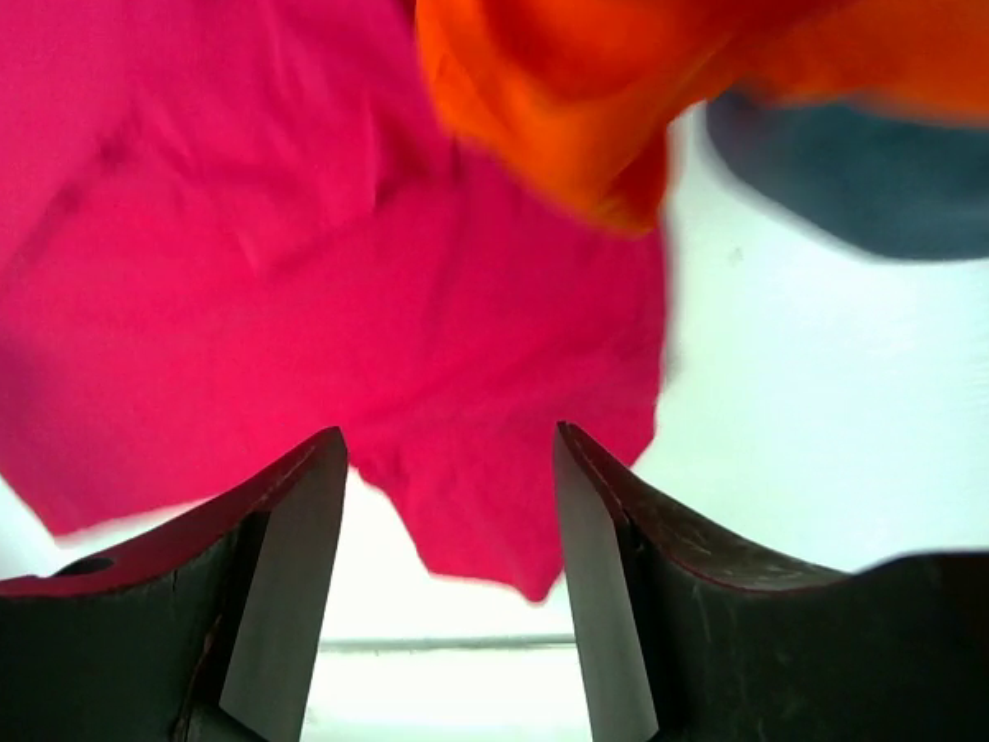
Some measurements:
[INFO] hand lateral shift for the grey-blue tee: Right 15.8 cm
[INFO] the grey-blue tee depth value: 24.9 cm
